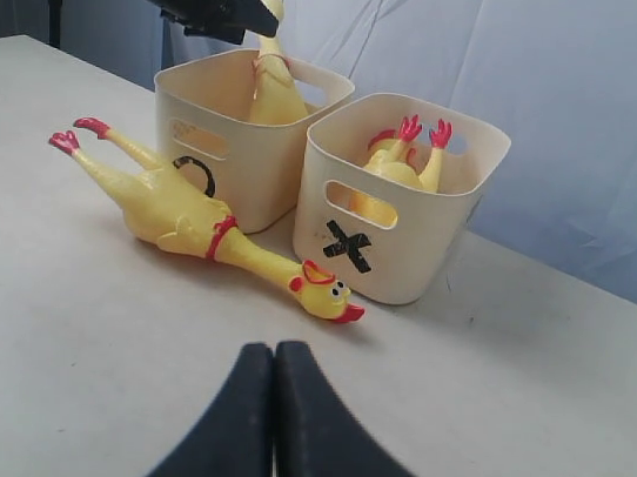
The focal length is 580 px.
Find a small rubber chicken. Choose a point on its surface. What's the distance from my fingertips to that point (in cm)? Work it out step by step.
Where the fingertips would meet: pixel (271, 382), depth ~ 12.0 cm
Small rubber chicken: pixel (167, 212), depth ~ 57.3 cm
Forward = object depth - fingertip depth = 57.3 - 12.0 = 45.3 cm
Right of the fingertips ~ -10.5 cm
Down from the fingertips ~ -4.9 cm
Straight-line distance = sqrt(forward**2 + right**2 + down**2) = sqrt(45.3**2 + (-10.5)**2 + (-4.9)**2) = 46.8 cm
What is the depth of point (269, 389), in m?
0.10
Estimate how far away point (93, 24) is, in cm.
145.5
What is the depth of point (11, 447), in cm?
40.4
